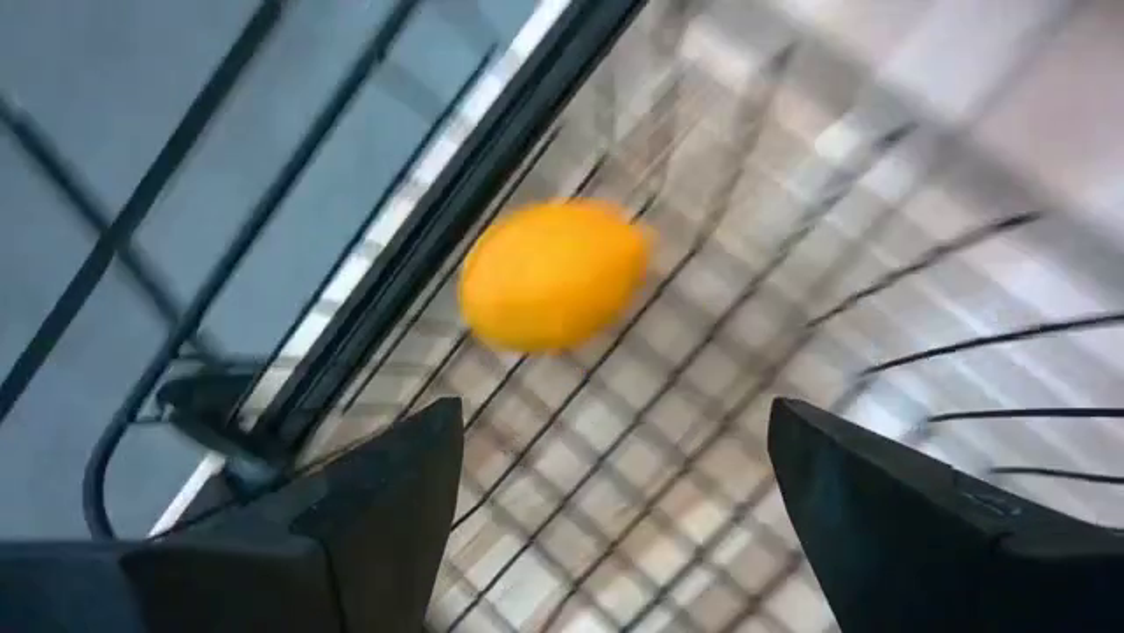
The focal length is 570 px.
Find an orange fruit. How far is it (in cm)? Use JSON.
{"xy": [555, 262], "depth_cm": 20.2}
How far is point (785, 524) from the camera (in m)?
0.231
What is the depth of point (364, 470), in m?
0.074
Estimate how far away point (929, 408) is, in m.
0.219
